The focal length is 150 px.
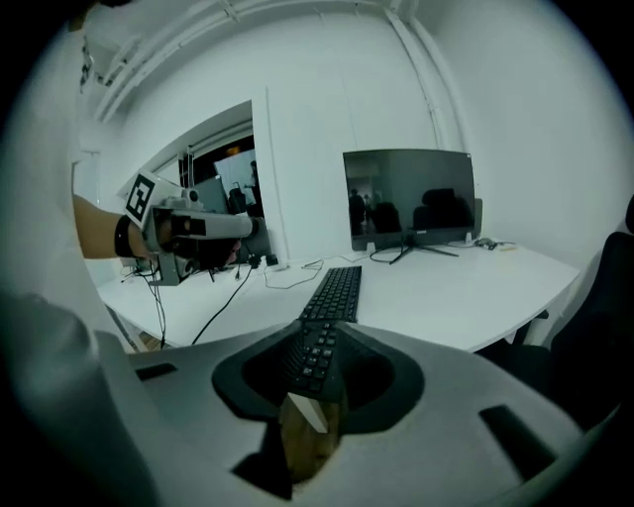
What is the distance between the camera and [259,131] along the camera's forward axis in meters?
0.70

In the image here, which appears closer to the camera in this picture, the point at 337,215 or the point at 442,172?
the point at 442,172

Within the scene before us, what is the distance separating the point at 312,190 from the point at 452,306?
77.2cm

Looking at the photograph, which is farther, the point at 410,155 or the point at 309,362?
the point at 410,155

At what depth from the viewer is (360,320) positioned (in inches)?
12.62

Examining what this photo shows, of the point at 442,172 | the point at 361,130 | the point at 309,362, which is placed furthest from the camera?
the point at 361,130

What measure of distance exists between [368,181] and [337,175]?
25.6 cm

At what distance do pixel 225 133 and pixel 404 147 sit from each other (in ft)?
4.10

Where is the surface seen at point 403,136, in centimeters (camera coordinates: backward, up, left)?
(-66.8, 65.4, -49.2)

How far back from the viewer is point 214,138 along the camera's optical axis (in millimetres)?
862

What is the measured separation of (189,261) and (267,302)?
0.31 meters

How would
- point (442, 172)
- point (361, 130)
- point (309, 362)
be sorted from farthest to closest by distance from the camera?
point (361, 130), point (442, 172), point (309, 362)

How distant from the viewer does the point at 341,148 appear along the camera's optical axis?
28.22 inches

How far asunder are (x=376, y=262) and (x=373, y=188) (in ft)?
1.02

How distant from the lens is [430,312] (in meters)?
0.29

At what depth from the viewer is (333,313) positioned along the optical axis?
31.7cm

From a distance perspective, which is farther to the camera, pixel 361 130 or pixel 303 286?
pixel 361 130

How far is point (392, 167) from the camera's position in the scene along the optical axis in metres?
0.52

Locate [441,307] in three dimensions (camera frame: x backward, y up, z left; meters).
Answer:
(-0.291, -0.144, -0.302)

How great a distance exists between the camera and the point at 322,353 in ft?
0.72

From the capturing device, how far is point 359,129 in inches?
26.88

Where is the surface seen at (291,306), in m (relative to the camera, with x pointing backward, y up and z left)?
(-0.407, -0.164, 0.077)

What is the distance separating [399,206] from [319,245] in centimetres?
46.6
